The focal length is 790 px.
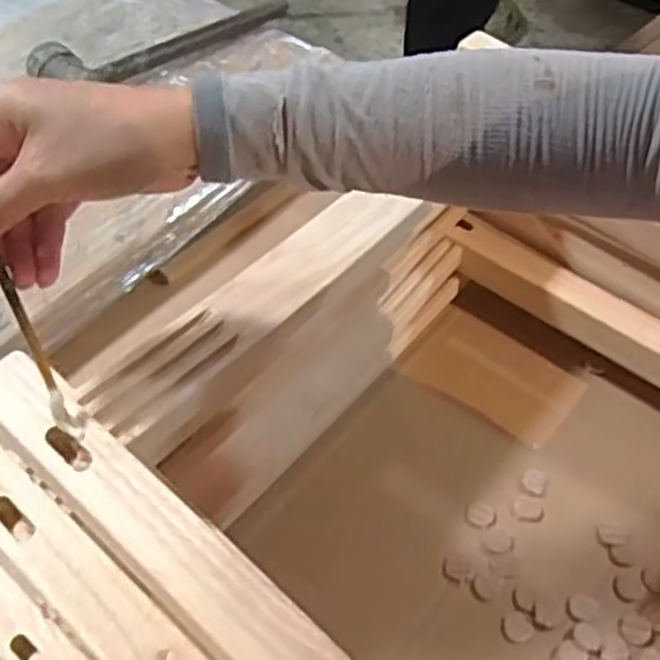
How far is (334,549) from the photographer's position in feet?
1.912

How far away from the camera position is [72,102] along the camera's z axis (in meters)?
0.313

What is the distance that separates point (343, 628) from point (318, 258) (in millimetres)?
244

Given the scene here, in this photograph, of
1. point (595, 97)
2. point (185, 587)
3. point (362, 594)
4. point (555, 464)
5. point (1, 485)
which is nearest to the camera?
point (595, 97)

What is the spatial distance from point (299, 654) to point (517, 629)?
259 mm

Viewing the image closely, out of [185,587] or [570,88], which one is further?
[185,587]

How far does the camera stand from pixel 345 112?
1.056 feet

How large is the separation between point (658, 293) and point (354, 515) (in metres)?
0.287

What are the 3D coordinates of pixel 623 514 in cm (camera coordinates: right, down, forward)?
(22.0, 13.5, 59.9)

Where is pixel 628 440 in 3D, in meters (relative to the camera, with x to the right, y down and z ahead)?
(0.243, 0.088, 0.643)

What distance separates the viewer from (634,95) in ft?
1.026

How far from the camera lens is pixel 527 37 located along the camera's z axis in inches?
90.82

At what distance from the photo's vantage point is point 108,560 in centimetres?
39.5

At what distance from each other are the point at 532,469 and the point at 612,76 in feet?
1.213

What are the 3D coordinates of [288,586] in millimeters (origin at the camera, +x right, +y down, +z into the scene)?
(-27, 170, 563)

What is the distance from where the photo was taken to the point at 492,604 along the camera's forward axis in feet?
1.839

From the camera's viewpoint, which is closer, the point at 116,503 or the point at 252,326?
the point at 116,503

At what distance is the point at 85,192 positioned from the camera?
12.86 inches

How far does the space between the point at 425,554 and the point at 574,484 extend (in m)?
0.128

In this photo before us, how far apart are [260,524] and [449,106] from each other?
373 millimetres

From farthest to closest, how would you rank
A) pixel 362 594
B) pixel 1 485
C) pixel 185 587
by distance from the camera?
pixel 362 594 > pixel 1 485 > pixel 185 587

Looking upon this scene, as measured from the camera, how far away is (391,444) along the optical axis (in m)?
0.643

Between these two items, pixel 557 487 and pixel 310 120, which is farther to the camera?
pixel 557 487
